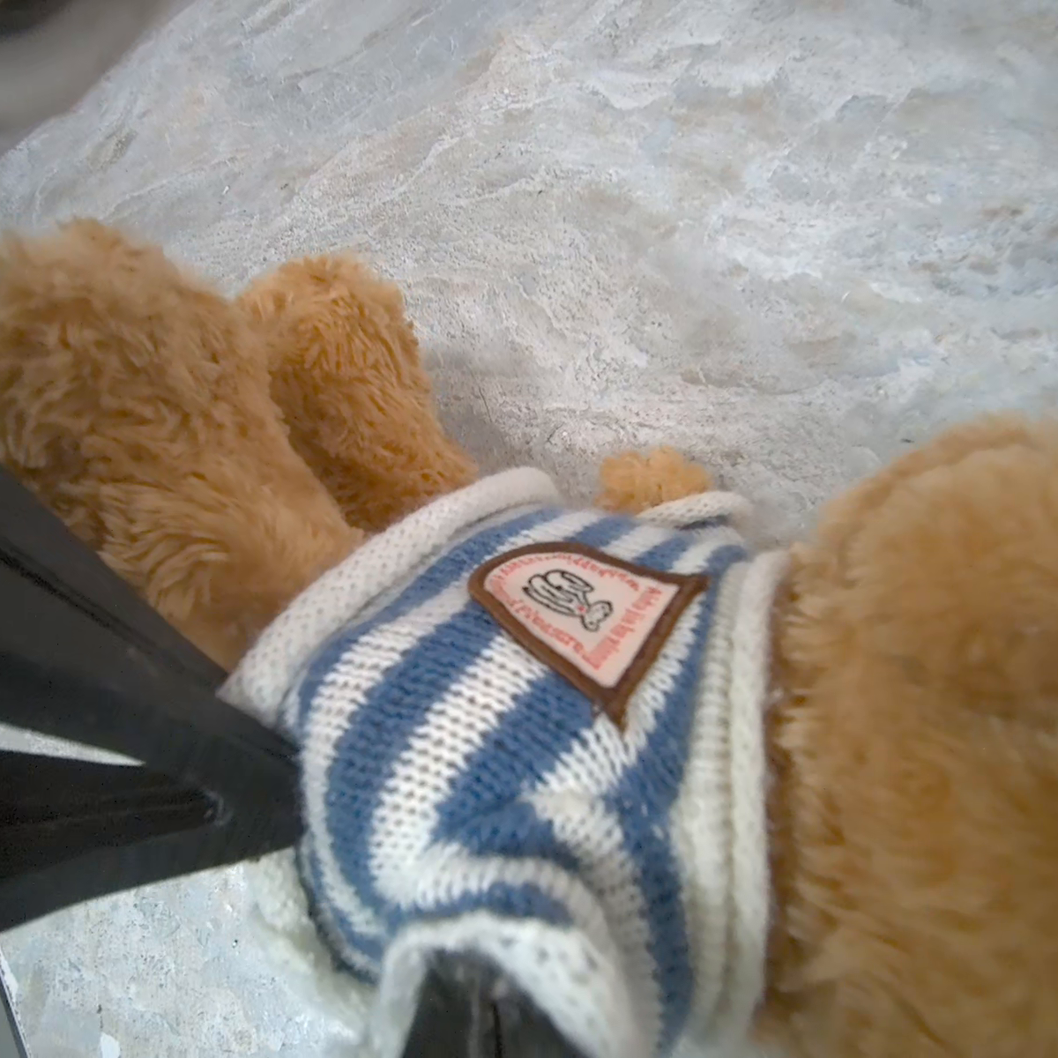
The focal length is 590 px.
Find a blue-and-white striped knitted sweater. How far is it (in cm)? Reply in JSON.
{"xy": [521, 831], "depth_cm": 7.7}
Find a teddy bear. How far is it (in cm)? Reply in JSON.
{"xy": [921, 784], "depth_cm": 8.0}
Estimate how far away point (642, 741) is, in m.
0.084
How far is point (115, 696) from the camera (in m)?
0.076
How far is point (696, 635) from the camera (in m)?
0.096
